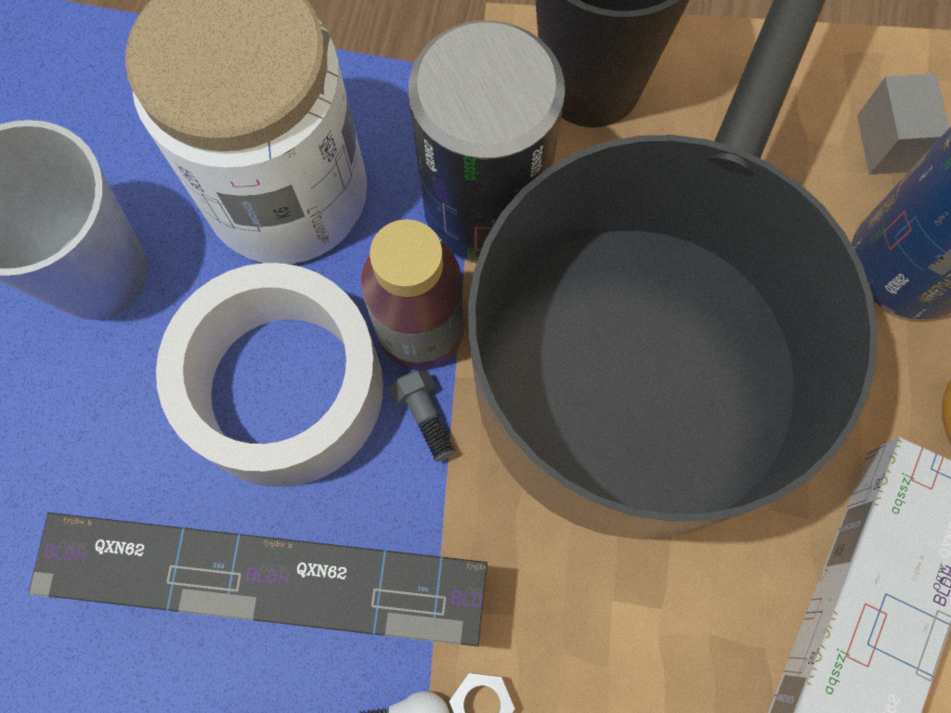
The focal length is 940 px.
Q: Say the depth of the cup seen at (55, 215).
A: 484 millimetres
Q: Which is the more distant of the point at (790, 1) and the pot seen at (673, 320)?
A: the pot seen at (673, 320)
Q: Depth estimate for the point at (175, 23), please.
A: 390 millimetres
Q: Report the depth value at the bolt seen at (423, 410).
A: 463 millimetres
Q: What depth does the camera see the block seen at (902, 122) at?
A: 481 millimetres
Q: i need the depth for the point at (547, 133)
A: 392 millimetres
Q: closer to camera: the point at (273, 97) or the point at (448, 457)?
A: the point at (273, 97)
